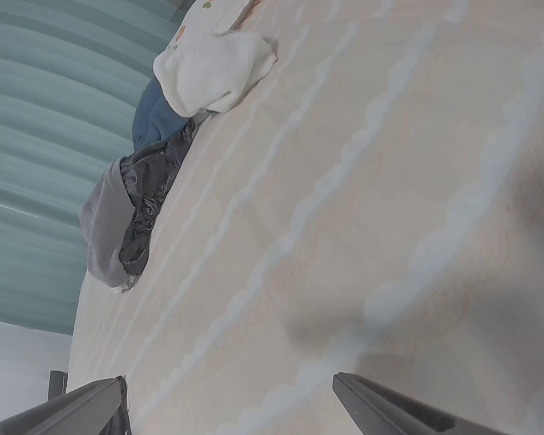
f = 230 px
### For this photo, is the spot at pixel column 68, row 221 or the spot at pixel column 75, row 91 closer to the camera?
The spot at pixel column 75, row 91.

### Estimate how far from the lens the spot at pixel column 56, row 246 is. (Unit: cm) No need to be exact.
About 137 cm.

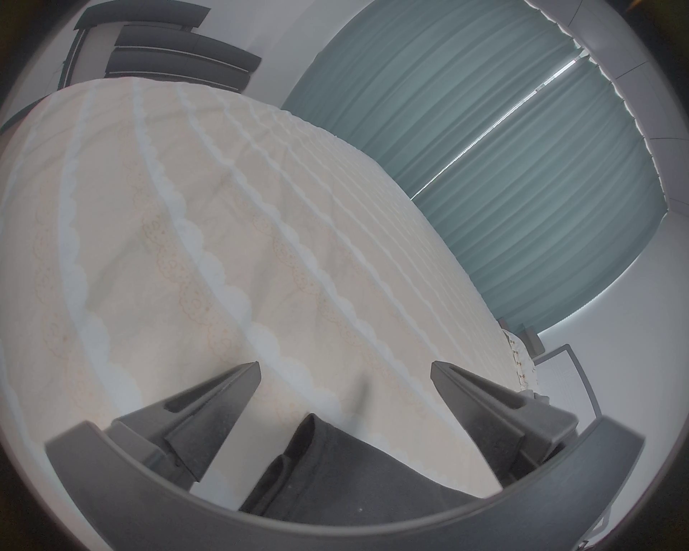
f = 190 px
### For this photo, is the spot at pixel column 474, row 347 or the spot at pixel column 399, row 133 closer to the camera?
The spot at pixel column 474, row 347.

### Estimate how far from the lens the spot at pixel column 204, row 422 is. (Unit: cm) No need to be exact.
About 5 cm.

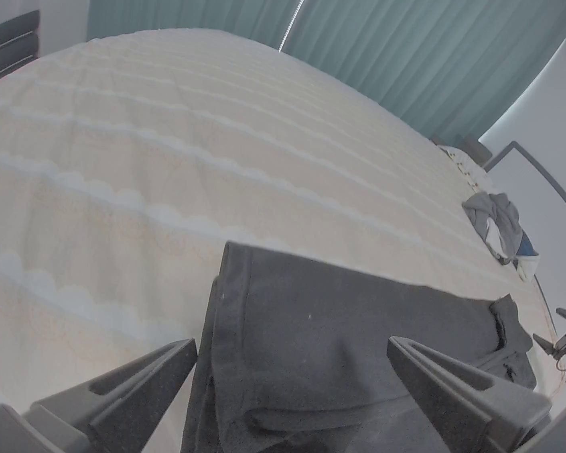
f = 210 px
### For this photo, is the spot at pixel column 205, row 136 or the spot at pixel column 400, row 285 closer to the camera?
The spot at pixel column 400, row 285.

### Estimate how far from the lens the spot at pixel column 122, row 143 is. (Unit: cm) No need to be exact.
About 16 cm.

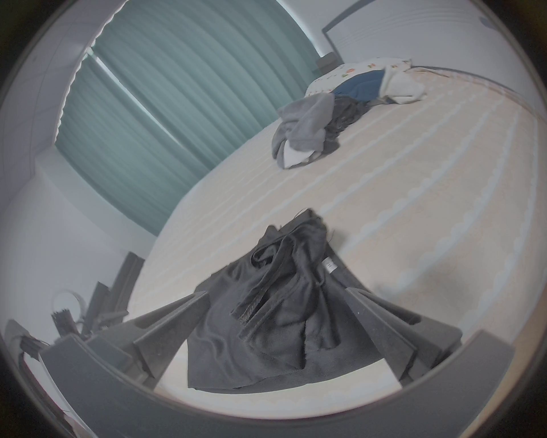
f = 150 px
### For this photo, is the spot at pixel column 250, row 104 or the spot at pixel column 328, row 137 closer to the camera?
The spot at pixel column 328, row 137.

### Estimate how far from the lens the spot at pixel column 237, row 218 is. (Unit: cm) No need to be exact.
About 39 cm.

